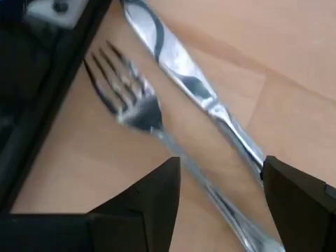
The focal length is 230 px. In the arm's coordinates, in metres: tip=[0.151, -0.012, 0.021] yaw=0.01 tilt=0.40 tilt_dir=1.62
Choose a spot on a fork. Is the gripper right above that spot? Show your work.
Fork: pixel (132, 105)
Going straight down, the gripper lands at: (214, 160)
Error right in the image ≈ -0.056 m
Error up in the image ≈ 0.037 m
Image right, in the arm's axes = (cos(yaw), sin(yaw)) = (cos(0.01), sin(0.01)) = (1.000, 0.010)
Image up, in the arm's axes = (-sin(yaw), cos(yaw)) = (-0.010, 1.000)
Move = error right · image right + error up · image up = -0.056 · (1.000, 0.010) + 0.037 · (-0.010, 1.000) = (-0.056, 0.036) m
New position = tip + move = (0.151, -0.012) + (-0.056, 0.036) = (0.095, 0.024) m
Length of the move = √((-0.056)² + 0.036²) = 0.067 m
Lined up (within 0.02 m)? 0.067 ≥ 0.02, so no
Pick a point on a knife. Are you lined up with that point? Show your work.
Knife: pixel (190, 80)
Going straight down, the gripper lands at: (214, 160)
Error right in the image ≈ -0.016 m
Error up in the image ≈ 0.054 m
Image right, in the arm's axes = (cos(yaw), sin(yaw)) = (cos(0.01), sin(0.01)) = (1.000, 0.010)
Image up, in the arm's axes = (-sin(yaw), cos(yaw)) = (-0.010, 1.000)
Move = error right · image right + error up · image up = -0.016 · (1.000, 0.010) + 0.054 · (-0.010, 1.000) = (-0.017, 0.054) m
New position = tip + move = (0.151, -0.012) + (-0.017, 0.054) = (0.134, 0.042) m
Length of the move = √((-0.017)² + 0.054²) = 0.057 m
Lined up (within 0.02 m)? 0.057 ≥ 0.02, so no
